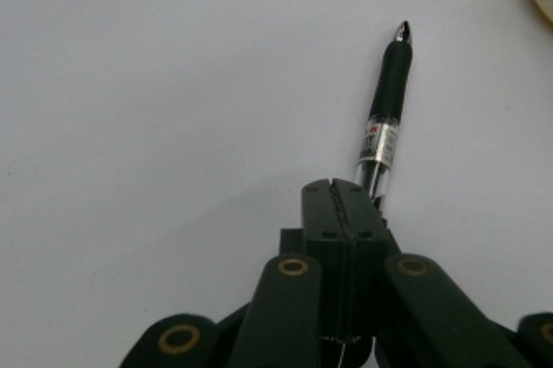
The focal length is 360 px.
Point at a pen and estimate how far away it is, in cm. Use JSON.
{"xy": [378, 149], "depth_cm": 12.6}
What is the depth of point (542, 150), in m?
0.138
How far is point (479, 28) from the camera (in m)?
0.163
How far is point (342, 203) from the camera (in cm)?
9.0
